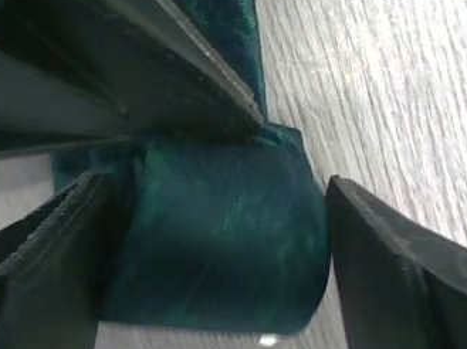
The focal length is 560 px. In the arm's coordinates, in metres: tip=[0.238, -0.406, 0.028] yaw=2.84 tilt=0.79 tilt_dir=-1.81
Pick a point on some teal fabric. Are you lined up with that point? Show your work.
Teal fabric: at (226, 244)
Where the gripper would land if lowered straight down: (220, 187)
Error right in the image ≈ 0.004 m
Error up in the image ≈ -0.006 m
Image right, in the arm's axes = (cos(yaw), sin(yaw)) = (cos(2.84), sin(2.84)) = (-0.955, 0.297)
Image up, in the arm's axes = (-sin(yaw), cos(yaw)) = (-0.297, -0.955)
Move = error right · image right + error up · image up = 0.004 · (-0.955, 0.297) + (-0.006) · (-0.297, -0.955) = (-0.002, 0.007) m
Goal = tip + move = (0.238, -0.406) + (-0.002, 0.007) = (0.236, -0.399) m
Length of the move = √((-0.002)² + 0.007²) = 0.007 m
Lined up (within 0.02 m)? 0.007 < 0.02, so yes
